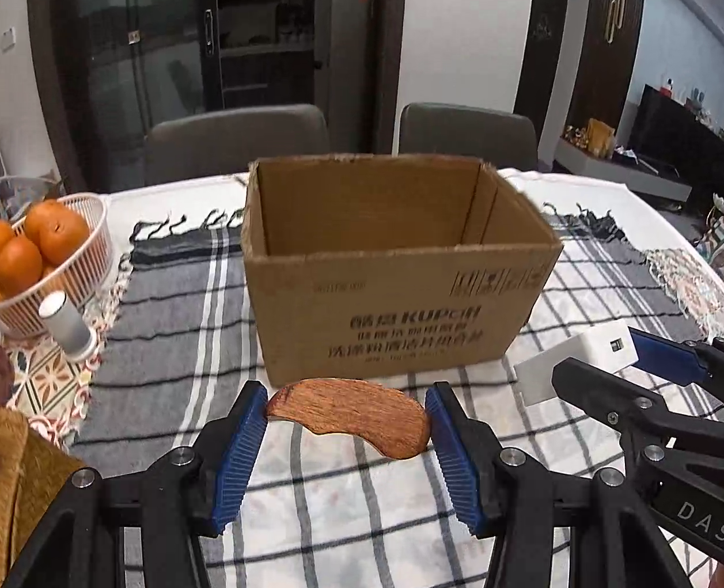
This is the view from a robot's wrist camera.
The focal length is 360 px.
I need to know which of the spot at pixel <99, 349> and the spot at pixel <333, 105> is farther from the camera.
The spot at pixel <333, 105>
Let me know the depth of the spot at pixel <173, 33>.
About 0.993 meters
How far from the spot at pixel <317, 561> is the spot at pixel <333, 105>?
About 1.709 meters
How far does the spot at pixel <317, 561> lie from the point of view of this shot?
About 0.201 meters
Check: the spot at pixel <397, 131> nearer than 3.3 meters to camera?
Yes
